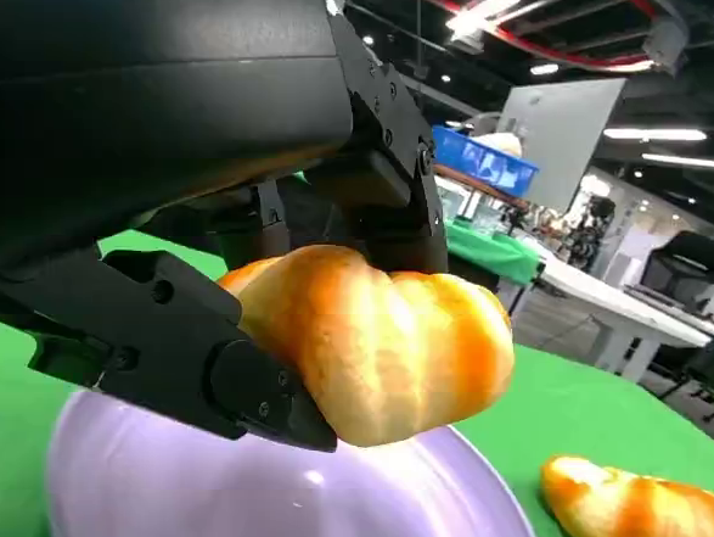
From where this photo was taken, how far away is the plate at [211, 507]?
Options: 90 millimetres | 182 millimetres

182 millimetres

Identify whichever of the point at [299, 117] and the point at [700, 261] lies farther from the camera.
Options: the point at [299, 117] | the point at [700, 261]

the point at [700, 261]

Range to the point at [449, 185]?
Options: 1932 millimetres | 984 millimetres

984 millimetres

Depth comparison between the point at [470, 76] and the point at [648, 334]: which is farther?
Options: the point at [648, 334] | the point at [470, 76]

the point at [470, 76]

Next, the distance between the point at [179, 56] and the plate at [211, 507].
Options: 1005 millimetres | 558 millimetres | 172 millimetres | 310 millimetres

172 millimetres

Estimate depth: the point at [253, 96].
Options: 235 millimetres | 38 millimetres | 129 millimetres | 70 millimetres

70 millimetres

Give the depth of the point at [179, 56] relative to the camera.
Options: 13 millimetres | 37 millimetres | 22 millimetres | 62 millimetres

62 millimetres

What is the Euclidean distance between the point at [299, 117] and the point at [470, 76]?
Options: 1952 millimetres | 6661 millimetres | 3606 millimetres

6661 millimetres

